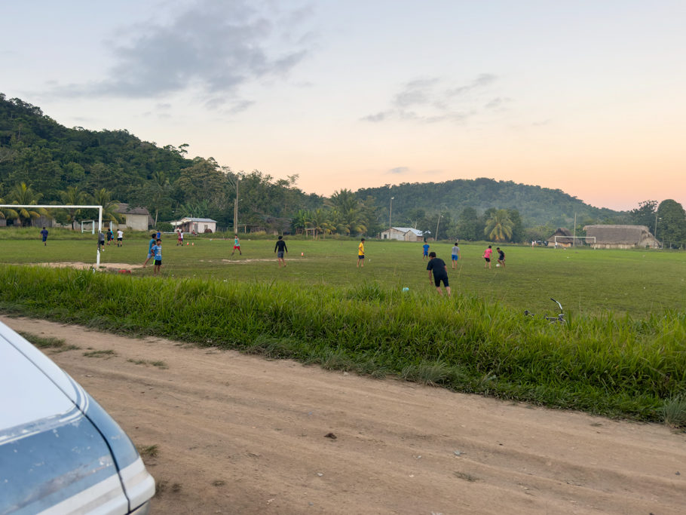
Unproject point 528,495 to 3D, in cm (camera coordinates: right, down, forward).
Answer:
(121, 155, 305)

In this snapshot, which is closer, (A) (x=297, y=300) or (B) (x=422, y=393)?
(B) (x=422, y=393)

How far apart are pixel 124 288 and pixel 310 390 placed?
562 centimetres

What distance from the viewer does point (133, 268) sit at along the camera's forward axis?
2086cm

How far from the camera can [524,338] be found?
6.05 meters

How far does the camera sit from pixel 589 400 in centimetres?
494

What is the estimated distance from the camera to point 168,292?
27.9 ft

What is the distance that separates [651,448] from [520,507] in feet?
5.98

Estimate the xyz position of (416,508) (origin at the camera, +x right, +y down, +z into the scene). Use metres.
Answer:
(0.44, 1.51, 2.83)

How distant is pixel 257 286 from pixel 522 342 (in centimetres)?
476

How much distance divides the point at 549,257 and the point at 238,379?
4533cm

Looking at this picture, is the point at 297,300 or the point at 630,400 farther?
the point at 297,300

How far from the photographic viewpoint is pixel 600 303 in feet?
47.1

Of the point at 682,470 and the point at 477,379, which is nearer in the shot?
the point at 682,470

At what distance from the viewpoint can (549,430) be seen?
13.9 ft

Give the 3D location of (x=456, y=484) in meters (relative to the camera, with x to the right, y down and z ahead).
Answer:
(0.76, 1.52, 3.14)

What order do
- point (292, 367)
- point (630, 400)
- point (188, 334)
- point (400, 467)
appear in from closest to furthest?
1. point (400, 467)
2. point (630, 400)
3. point (292, 367)
4. point (188, 334)

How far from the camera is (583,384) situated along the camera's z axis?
17.3 ft

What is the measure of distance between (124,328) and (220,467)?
5.11 m

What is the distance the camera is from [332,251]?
4341 cm

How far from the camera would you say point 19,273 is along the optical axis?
10.8 m

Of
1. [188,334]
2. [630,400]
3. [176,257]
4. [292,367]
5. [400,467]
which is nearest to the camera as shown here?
[400,467]

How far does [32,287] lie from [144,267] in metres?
11.5
